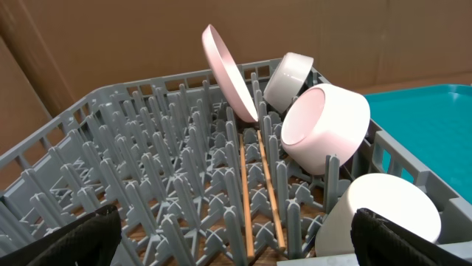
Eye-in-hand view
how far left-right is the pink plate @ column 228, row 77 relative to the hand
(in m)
left by 0.011 m
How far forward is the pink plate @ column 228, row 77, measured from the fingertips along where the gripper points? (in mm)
274 mm
